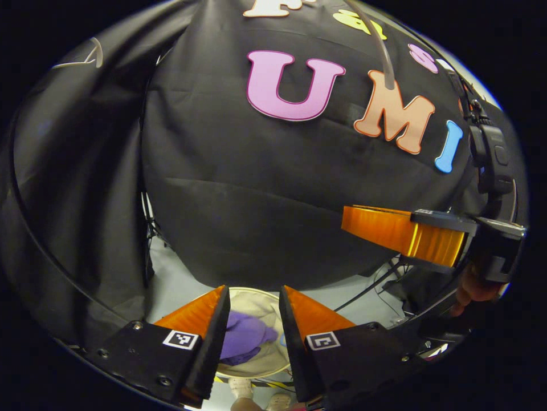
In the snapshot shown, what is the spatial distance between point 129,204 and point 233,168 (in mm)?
448

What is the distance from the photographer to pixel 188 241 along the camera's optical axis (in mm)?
804

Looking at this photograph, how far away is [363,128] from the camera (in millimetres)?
480

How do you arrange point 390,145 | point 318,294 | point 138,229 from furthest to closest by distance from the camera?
1. point 318,294
2. point 138,229
3. point 390,145

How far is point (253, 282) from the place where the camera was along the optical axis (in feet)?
3.298

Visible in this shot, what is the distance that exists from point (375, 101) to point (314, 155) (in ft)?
0.980

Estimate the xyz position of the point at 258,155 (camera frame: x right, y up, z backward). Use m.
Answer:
(-0.045, 0.185, -0.572)

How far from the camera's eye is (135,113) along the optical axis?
0.418m

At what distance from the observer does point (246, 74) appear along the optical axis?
41.1 centimetres

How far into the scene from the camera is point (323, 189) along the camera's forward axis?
0.637 meters

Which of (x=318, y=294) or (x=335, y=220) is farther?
(x=318, y=294)

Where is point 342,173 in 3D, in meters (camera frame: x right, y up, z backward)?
(0.242, 0.125, -0.598)

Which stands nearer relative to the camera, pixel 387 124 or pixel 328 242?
pixel 387 124

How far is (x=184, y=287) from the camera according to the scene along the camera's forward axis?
1005mm

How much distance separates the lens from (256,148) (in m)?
0.557

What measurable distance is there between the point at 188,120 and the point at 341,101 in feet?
1.601

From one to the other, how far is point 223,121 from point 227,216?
1.325 feet

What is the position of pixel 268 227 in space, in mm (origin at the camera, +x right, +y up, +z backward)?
(-21, -101, -734)

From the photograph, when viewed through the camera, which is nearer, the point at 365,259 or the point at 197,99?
the point at 197,99

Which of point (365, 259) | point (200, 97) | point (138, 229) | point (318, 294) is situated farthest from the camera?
point (318, 294)

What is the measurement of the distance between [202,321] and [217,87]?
616mm

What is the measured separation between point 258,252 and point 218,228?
23.1 cm

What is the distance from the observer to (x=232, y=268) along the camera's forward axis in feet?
2.994
